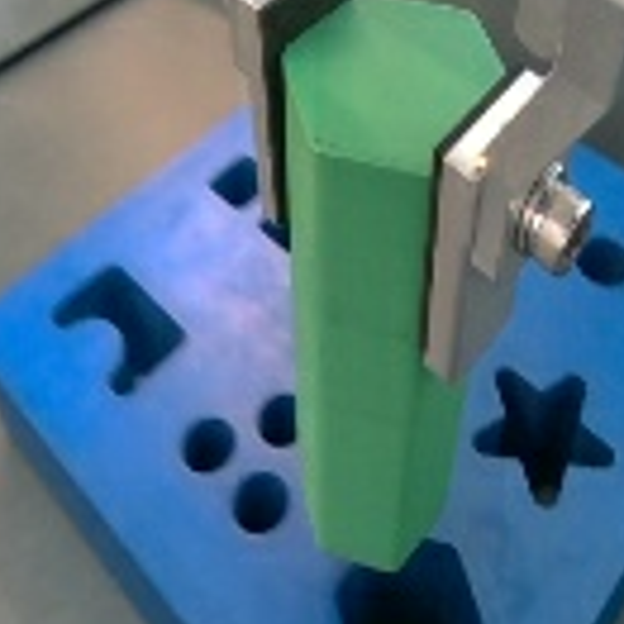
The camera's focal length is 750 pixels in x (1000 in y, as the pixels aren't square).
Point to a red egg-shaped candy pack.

No red egg-shaped candy pack in view

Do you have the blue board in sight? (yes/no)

Yes

